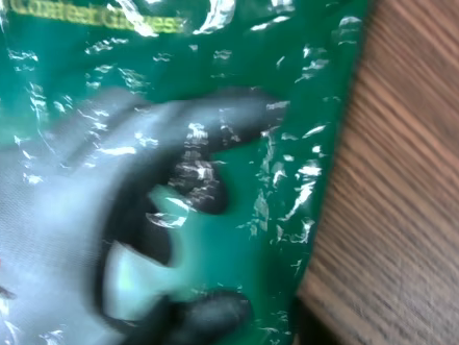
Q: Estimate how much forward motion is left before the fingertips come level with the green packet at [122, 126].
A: 1.8cm
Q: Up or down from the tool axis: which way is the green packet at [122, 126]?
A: up
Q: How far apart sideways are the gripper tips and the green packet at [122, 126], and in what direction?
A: left: 2.9cm
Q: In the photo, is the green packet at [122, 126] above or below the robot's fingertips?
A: above
